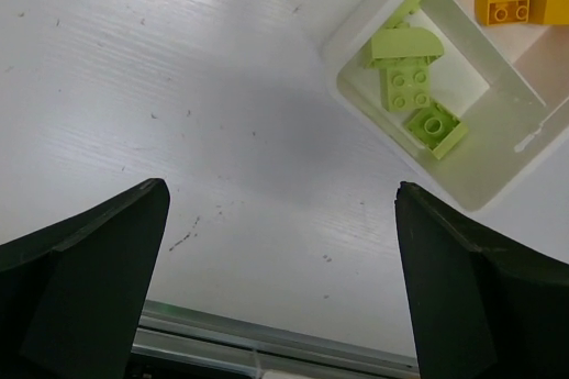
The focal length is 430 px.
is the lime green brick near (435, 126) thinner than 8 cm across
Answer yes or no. yes
